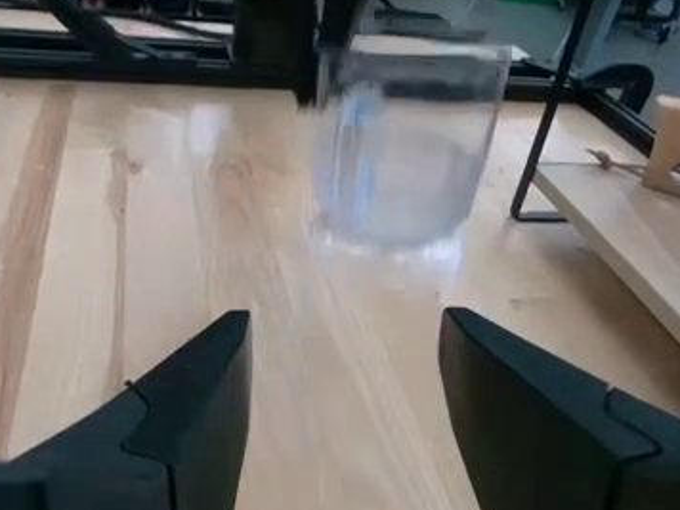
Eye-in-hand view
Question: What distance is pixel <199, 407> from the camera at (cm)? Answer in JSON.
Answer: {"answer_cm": 6.8}

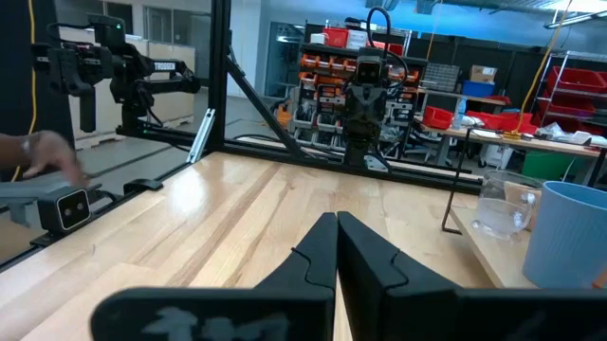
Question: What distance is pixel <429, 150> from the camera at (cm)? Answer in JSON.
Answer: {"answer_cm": 316.7}

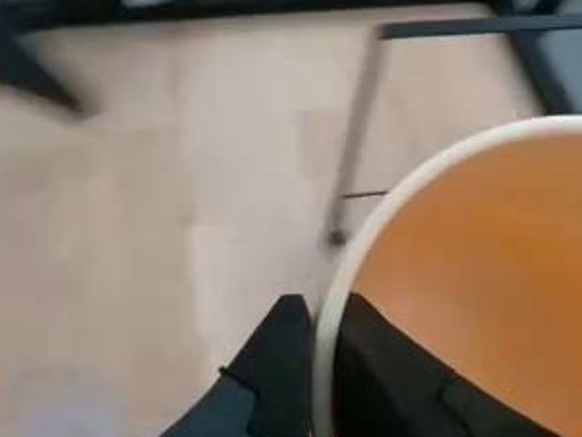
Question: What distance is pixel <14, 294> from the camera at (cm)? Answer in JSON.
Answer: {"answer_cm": 39.8}

